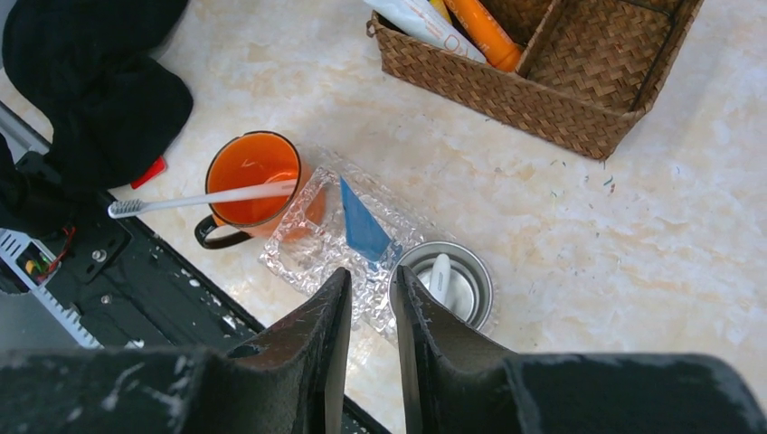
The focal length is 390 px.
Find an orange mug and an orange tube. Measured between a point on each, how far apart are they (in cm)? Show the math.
Orange mug: at (257, 160), depth ≈ 38.1 cm
Orange tube: at (497, 45), depth ≈ 38.7 cm
Offset across the image ≈ 26.3 cm
Depth offset = 38.7 - 38.1 = 0.6 cm
Straight-line distance = √(offset across the image² + depth offset²) = √(26.3² + 0.6²) = 26.3 cm
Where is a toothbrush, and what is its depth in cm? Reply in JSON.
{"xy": [123, 208], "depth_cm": 28.3}
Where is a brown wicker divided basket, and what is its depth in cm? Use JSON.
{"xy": [608, 77], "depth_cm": 40.2}
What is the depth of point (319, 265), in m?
0.328
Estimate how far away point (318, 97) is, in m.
0.453
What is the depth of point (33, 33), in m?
0.500
